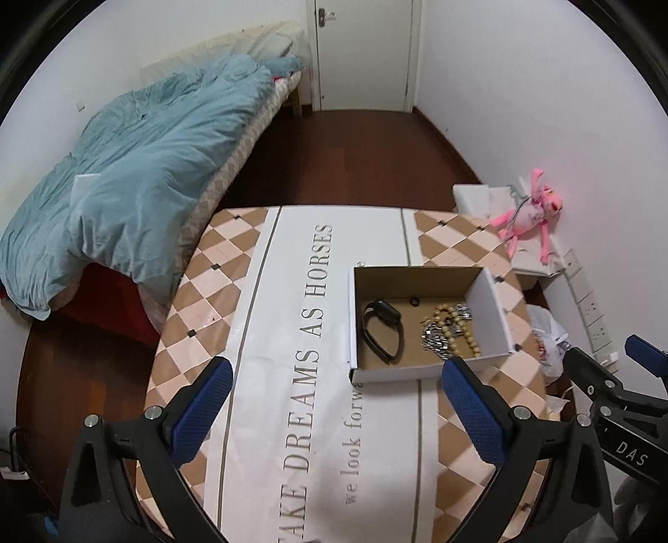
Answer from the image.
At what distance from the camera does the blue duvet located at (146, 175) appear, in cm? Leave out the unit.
34.3
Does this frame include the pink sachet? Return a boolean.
false
